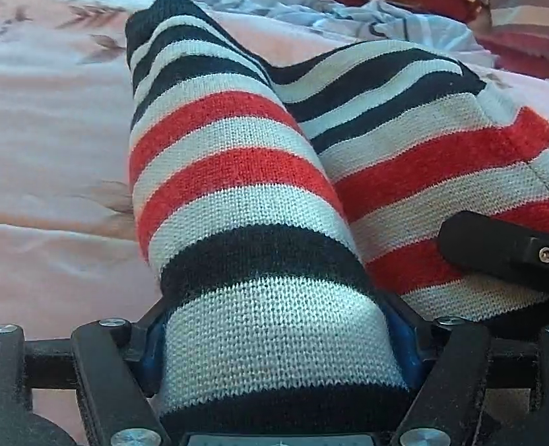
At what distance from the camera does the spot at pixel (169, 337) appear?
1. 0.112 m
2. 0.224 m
1. 0.112 m

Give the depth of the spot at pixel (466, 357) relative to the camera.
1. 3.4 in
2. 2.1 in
1. 3.4 in

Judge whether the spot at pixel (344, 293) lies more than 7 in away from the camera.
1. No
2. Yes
1. No

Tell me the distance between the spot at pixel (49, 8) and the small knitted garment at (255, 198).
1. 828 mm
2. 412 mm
2. 412 mm

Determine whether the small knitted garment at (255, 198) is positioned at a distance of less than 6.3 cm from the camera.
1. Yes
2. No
2. No

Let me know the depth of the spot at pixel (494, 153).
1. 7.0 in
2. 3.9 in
1. 7.0 in

